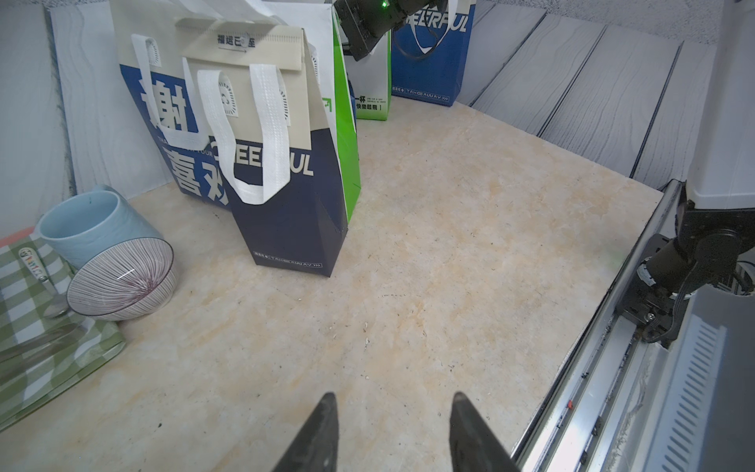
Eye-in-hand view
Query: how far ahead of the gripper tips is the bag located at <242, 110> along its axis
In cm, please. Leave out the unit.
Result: 21.4
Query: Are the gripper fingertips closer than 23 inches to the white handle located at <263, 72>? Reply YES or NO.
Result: YES
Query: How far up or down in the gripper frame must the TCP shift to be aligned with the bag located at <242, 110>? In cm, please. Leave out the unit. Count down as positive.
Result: -8.4
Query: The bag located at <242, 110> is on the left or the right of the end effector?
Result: left
